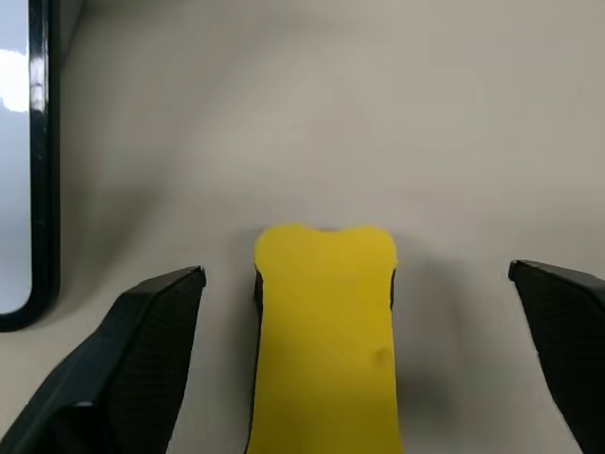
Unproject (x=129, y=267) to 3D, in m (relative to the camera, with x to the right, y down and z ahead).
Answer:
(-0.047, 0.011, 0.121)

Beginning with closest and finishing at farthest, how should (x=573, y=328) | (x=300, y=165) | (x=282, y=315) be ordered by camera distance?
(x=573, y=328)
(x=282, y=315)
(x=300, y=165)

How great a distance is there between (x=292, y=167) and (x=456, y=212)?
5.3 cm

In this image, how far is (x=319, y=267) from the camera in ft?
0.363

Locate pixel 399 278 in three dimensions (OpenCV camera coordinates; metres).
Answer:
(0.027, 0.015, 0.125)

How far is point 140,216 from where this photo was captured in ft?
0.416

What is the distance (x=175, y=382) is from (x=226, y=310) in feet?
0.118

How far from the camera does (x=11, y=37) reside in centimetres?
10.4

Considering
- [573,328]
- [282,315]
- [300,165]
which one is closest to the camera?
[573,328]

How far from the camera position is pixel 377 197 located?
0.139m

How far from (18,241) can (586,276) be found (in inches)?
4.98

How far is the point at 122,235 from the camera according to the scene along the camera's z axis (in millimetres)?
125

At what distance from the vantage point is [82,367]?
62 mm

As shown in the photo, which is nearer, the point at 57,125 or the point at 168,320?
the point at 168,320

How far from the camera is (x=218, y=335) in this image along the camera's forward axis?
117 millimetres

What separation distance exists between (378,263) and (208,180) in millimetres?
57

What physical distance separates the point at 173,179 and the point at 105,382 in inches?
3.17

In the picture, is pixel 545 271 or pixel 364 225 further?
pixel 364 225

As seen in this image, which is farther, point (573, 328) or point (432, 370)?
point (432, 370)

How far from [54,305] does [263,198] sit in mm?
64

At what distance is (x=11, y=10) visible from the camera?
10.3 centimetres

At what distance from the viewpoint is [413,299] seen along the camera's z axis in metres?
0.122

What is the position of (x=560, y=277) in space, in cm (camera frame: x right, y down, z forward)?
(4.9, 1.0, 8.3)
